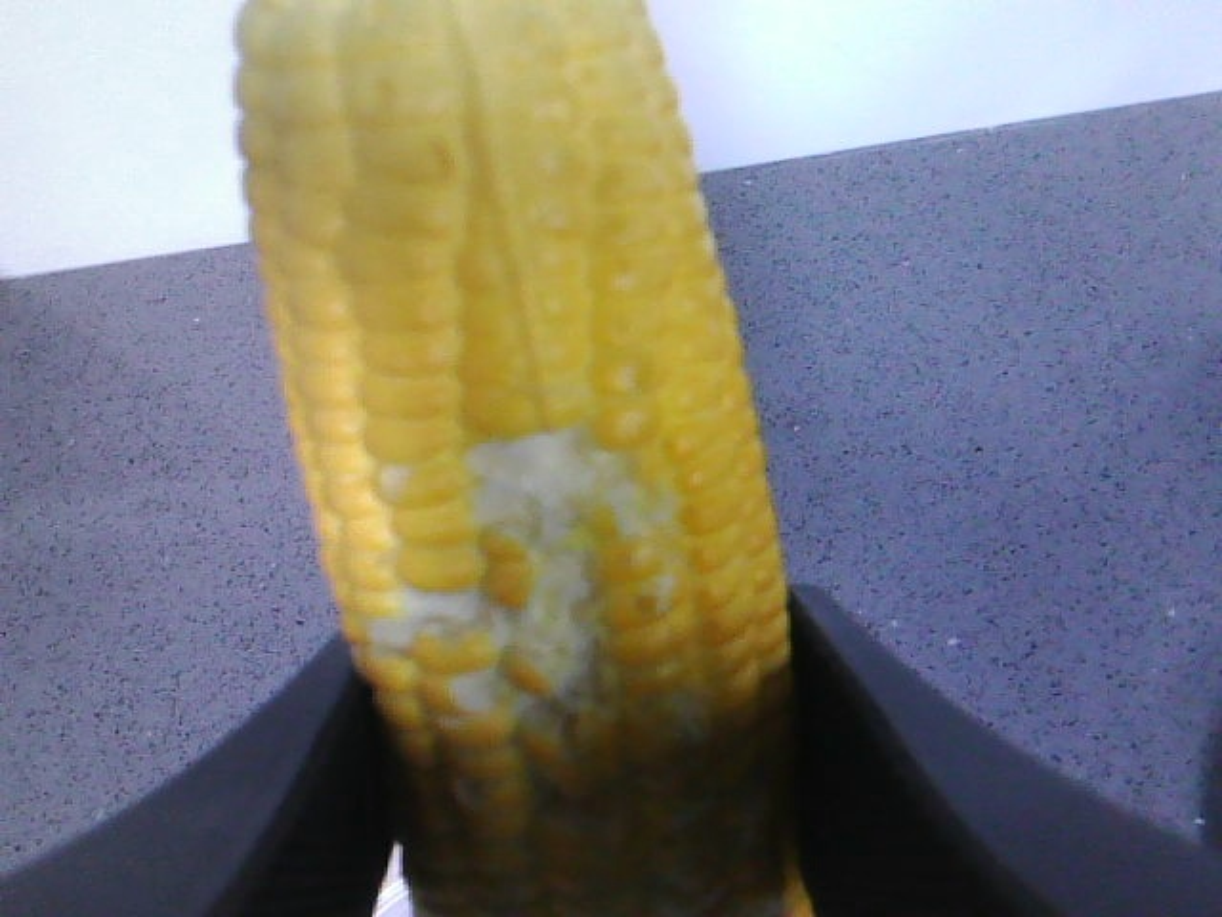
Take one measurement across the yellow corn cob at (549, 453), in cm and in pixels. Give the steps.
Physical span ≈ 4.6 cm
Endpoints: (311, 504), (754, 411)
Span in the image = √((754 - 311)² + (504 - 411)²) = 453 px
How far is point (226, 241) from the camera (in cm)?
54.4
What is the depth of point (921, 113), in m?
0.493
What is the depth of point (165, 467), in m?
0.492
